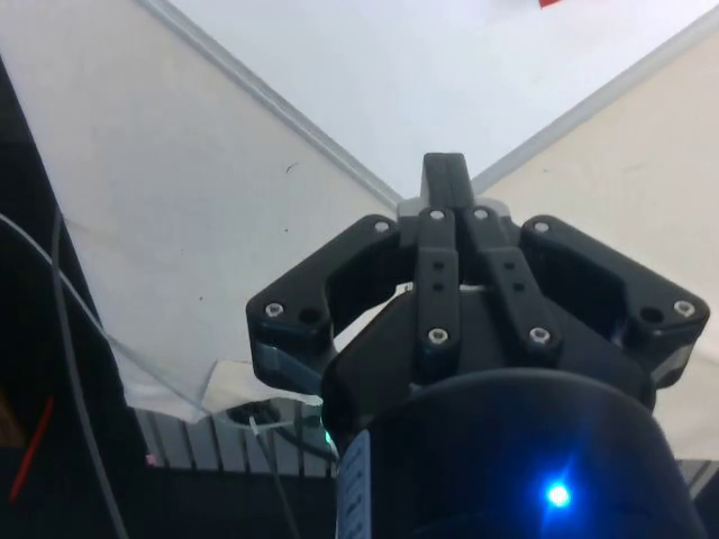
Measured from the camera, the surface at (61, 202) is 65.5 centimetres away.
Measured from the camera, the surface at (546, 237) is 17.7 centimetres away.
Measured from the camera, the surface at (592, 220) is 64.0 centimetres away.
